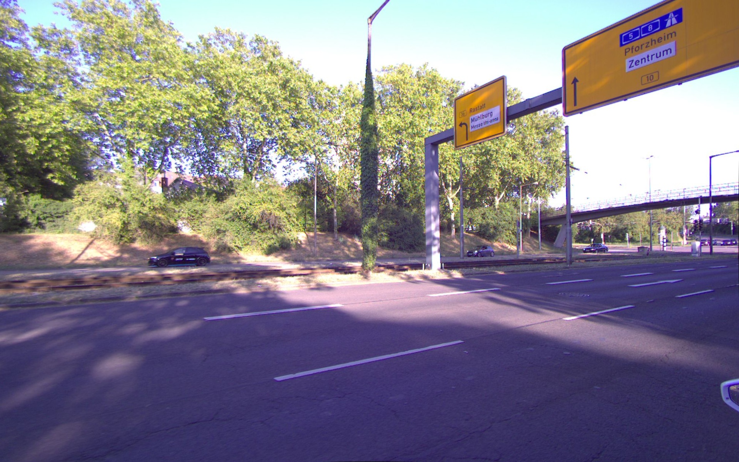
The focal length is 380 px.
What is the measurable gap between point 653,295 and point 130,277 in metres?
17.8

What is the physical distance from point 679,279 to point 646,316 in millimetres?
9323

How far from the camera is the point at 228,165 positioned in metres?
35.1

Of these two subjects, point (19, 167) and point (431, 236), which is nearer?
point (431, 236)

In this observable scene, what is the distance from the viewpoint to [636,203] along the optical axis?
52.9m

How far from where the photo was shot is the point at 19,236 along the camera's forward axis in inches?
1170

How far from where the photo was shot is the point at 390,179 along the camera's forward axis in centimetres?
5557

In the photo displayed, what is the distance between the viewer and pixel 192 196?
1550 inches

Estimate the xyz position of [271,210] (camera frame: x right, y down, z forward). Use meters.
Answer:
(-9.35, -2.09, 35.10)

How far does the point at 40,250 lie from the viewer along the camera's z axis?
28.5m

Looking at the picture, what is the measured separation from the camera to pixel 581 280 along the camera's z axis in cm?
1418

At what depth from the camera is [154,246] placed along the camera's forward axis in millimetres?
32766

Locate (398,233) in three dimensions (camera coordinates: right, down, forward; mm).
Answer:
(3211, -26, 47105)

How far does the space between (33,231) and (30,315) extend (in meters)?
34.1

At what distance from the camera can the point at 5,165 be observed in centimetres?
3355

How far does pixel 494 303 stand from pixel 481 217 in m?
52.6

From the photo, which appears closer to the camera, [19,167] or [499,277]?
[499,277]

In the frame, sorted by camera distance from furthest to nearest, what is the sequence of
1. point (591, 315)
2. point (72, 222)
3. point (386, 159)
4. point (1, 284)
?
point (386, 159) > point (72, 222) > point (1, 284) > point (591, 315)

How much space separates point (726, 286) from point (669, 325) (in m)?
8.42

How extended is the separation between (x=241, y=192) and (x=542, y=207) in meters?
58.9

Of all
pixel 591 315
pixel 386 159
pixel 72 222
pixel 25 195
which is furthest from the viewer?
pixel 386 159

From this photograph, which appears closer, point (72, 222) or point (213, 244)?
point (72, 222)

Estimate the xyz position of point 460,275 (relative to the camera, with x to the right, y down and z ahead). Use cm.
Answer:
(369, 165, 1588)
